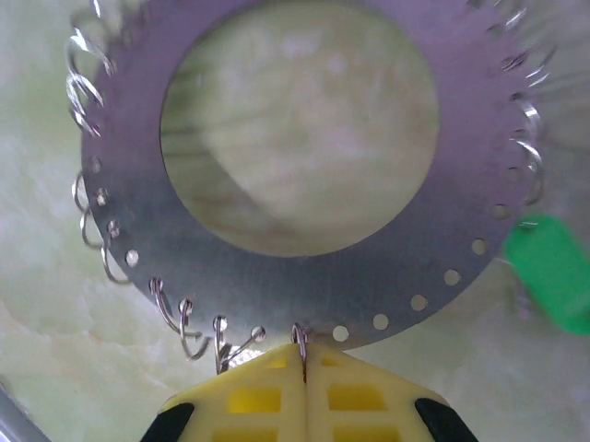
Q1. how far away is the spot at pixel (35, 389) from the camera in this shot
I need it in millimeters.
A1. 146 mm

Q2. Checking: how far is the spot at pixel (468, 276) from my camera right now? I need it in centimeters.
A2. 12.4 cm

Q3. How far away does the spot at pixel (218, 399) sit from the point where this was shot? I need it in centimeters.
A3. 6.6 cm

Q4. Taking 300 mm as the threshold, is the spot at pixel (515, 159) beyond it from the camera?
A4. no

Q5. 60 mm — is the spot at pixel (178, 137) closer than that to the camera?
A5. no

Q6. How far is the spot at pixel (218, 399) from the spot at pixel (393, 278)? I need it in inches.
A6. 3.0 in

